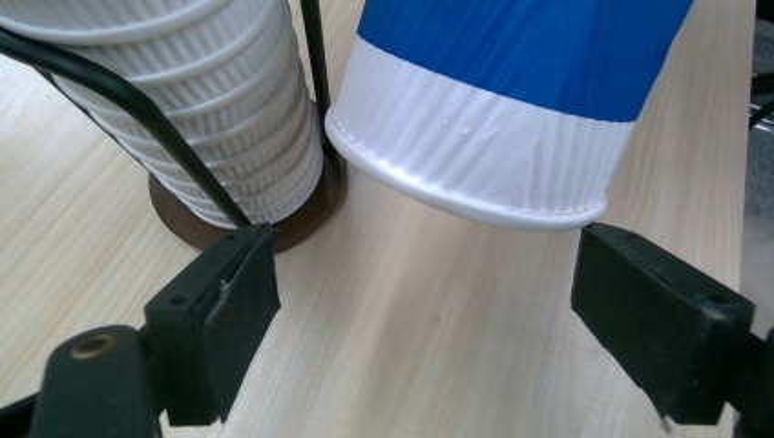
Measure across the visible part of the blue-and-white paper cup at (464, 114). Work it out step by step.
Real size ≈ 6.7 cm
Endpoints: (329, 114), (638, 114)
Apparent size = 638 − 329 = 309 px
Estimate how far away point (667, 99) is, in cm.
26.8
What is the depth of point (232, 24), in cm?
10.7
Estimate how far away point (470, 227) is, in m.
0.222
